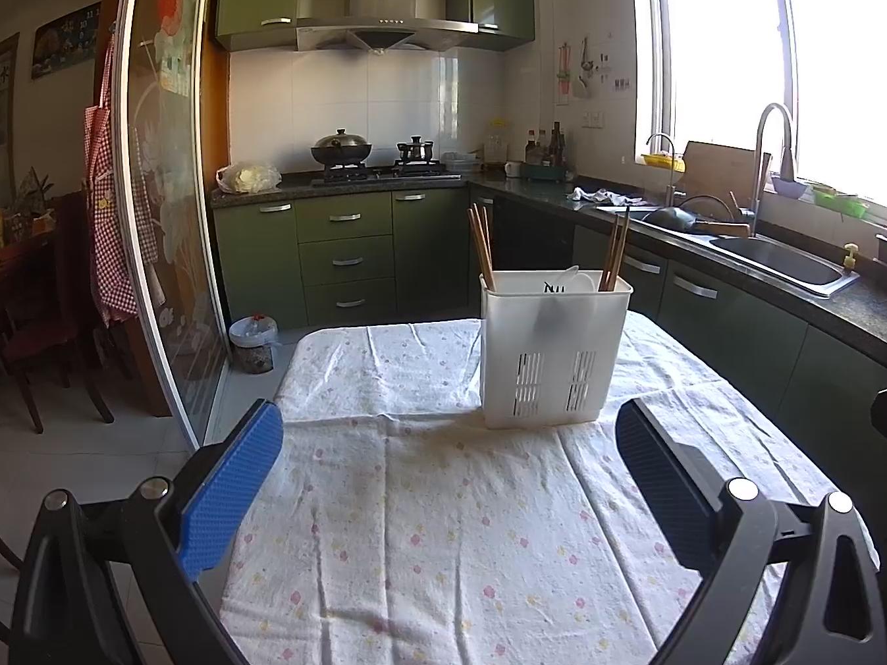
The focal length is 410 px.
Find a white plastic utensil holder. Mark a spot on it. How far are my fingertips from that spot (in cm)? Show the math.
Where the fingertips would meet: at (447, 397), depth ≈ 13.1 cm
White plastic utensil holder: at (552, 352), depth ≈ 37.7 cm
Forward = object depth − fingertip depth = 37.7 − 13.1 = 24.6 cm
Right of the fingertips ≈ 9.9 cm
Down from the fingertips ≈ 2.3 cm
Distance = √(forward² + right² + down²) = √(24.6² + 9.9² + 2.3²) = 26.6 cm
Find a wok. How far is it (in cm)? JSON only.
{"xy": [342, 145], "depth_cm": 190.1}
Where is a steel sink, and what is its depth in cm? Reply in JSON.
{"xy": [773, 259], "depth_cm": 91.5}
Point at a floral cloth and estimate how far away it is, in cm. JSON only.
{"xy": [453, 520], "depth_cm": 30.1}
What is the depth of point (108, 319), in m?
1.09
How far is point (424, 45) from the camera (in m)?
2.10
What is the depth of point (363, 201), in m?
1.88
